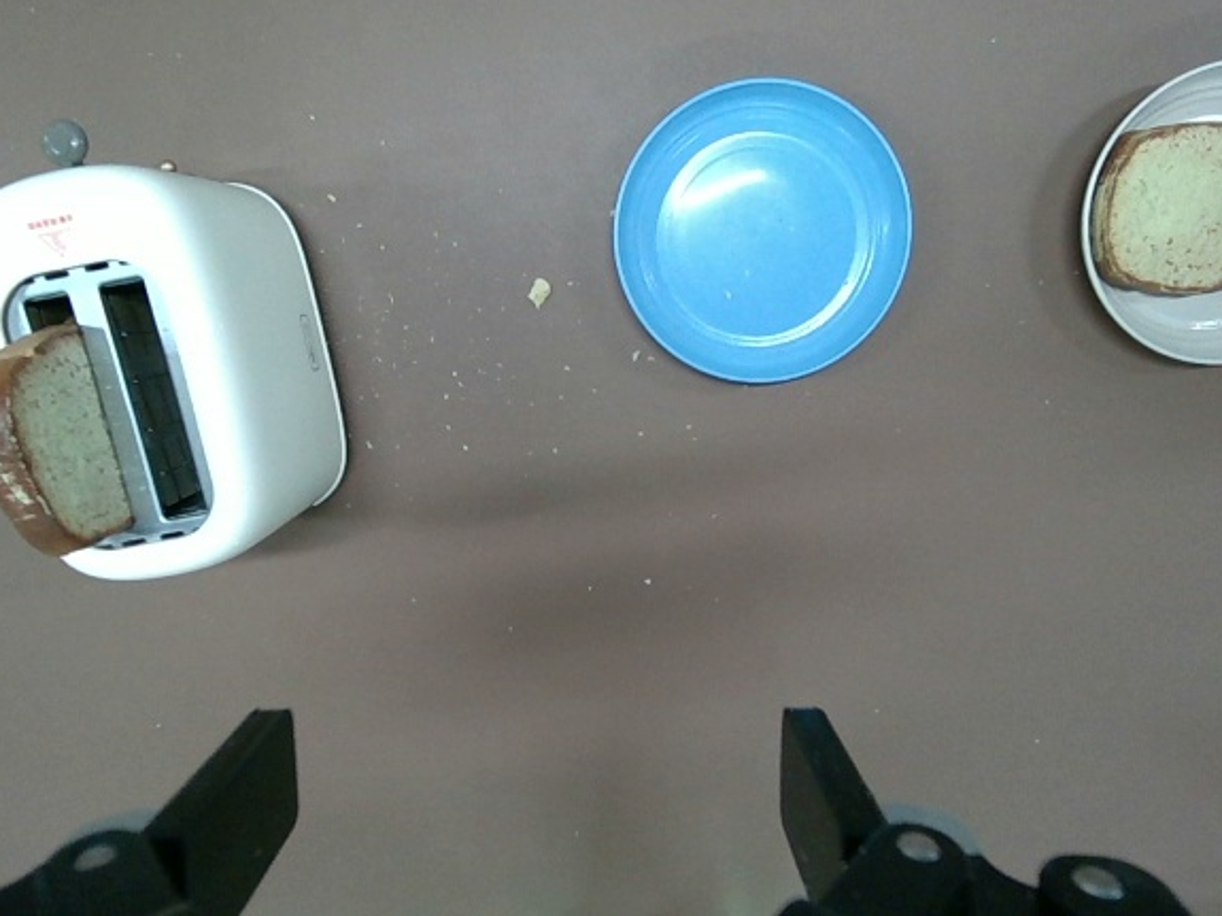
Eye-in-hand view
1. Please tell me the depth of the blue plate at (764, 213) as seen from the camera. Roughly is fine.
56 cm.
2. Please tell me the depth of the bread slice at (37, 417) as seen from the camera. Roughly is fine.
38 cm.
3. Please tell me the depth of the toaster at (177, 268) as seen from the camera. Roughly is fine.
42 cm.
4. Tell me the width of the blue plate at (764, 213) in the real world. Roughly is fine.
I'd say 20 cm.
